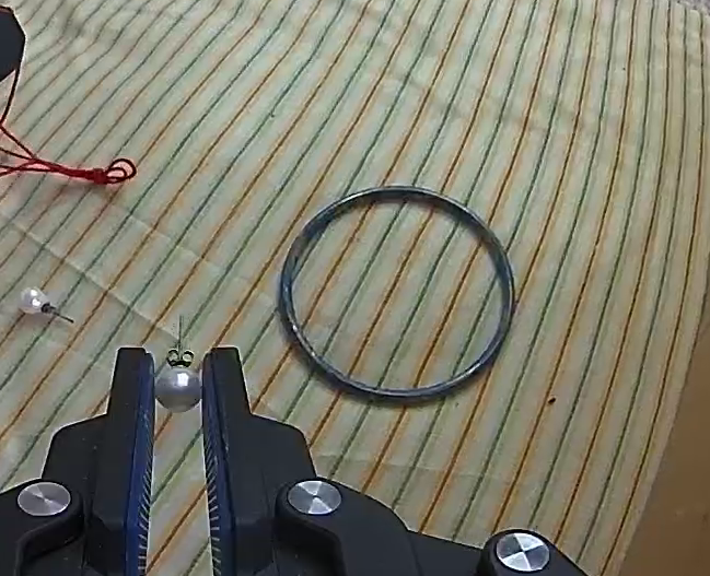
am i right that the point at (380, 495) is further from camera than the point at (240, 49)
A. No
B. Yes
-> A.
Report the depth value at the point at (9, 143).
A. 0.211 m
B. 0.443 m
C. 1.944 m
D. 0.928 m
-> A.
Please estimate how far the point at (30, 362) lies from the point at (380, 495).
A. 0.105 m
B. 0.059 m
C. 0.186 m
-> A.
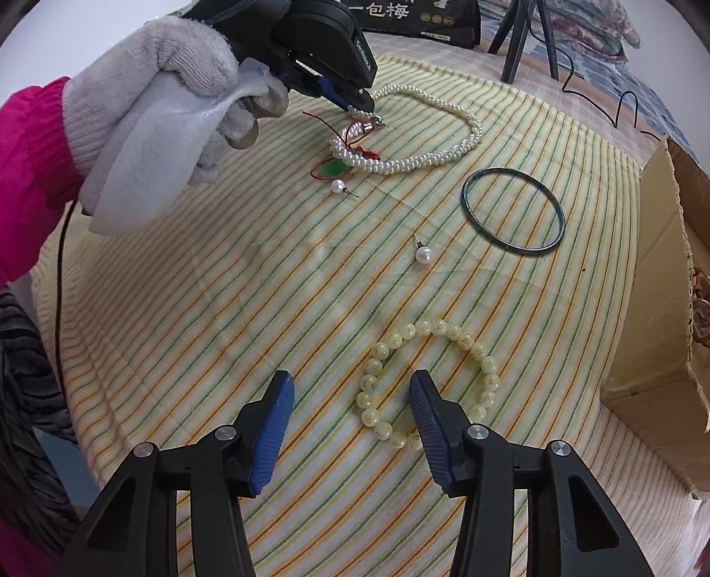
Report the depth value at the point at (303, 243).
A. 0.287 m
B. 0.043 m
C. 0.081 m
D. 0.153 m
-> D.
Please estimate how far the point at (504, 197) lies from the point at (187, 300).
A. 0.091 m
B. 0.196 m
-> B.
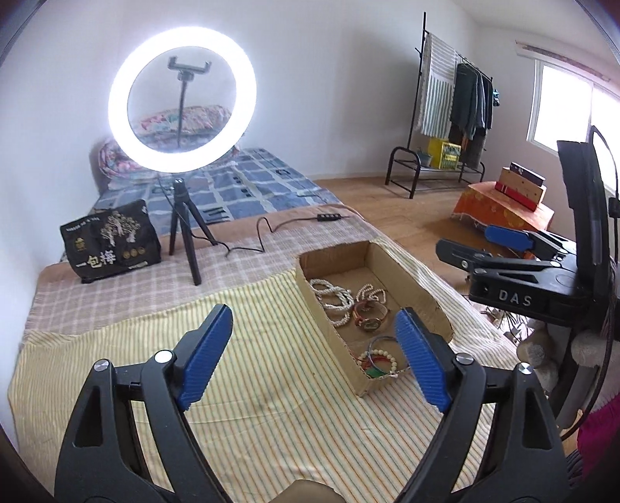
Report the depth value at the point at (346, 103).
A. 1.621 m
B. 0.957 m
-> A.
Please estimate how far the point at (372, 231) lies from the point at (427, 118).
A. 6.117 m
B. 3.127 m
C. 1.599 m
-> C.
